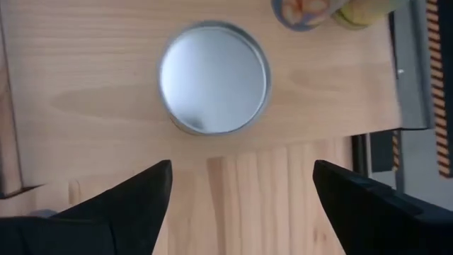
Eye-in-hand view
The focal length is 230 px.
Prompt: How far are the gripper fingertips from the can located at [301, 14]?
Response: About 18.5cm.

